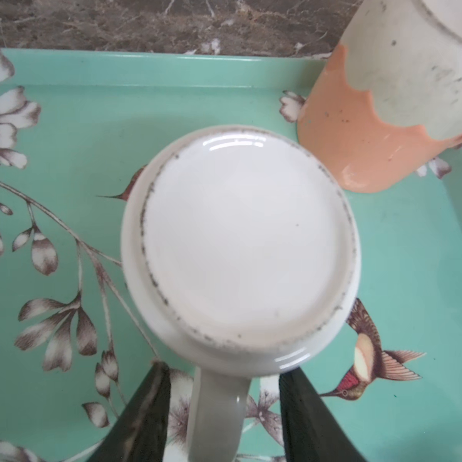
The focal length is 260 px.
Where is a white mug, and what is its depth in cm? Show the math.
Location: (248, 239)
Edge pixels: (144, 320), (360, 245)
Apparent size = sqrt((360 - 144)**2 + (320 - 245)**2) = 229 px
True size ~ 6.4 cm
Distance from the camera = focal length * true size / apparent size = 260 * 6.4 / 229 = 7.3 cm
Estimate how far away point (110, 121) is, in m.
0.180
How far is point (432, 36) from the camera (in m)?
0.108
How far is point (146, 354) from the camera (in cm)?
14.1
